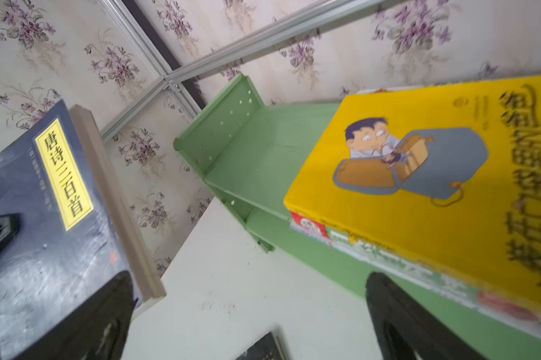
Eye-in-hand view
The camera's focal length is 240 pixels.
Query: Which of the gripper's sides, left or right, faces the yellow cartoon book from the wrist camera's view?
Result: right
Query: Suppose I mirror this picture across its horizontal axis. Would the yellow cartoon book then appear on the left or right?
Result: right
